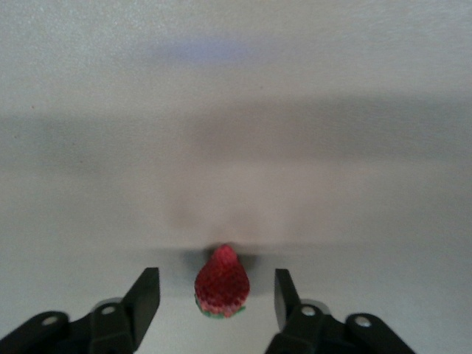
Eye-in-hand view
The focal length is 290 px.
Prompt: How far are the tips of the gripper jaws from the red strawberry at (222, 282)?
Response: Distance is 0.008 metres.

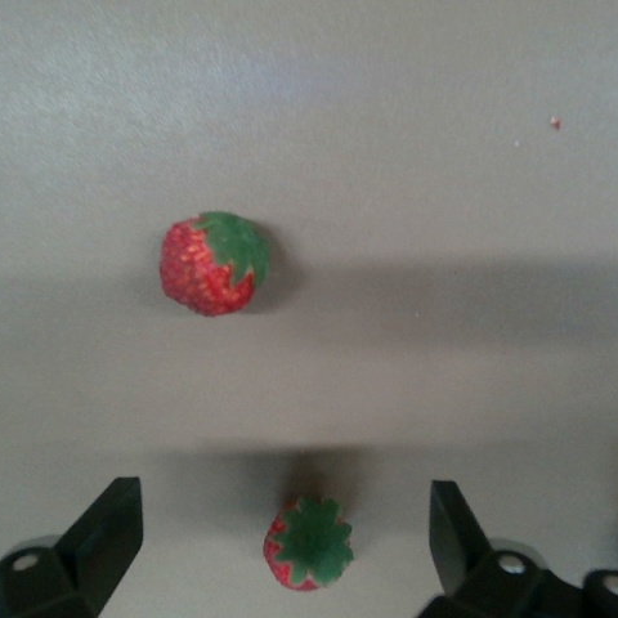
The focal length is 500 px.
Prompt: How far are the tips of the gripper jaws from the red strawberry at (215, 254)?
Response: Distance is 0.081 metres.

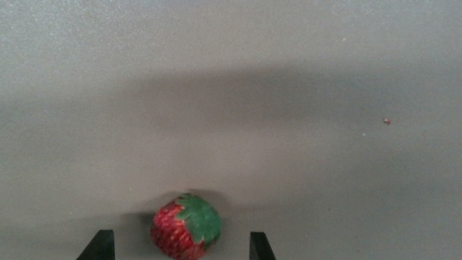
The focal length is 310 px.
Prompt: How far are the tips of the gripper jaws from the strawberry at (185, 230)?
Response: Distance is 0.019 metres.

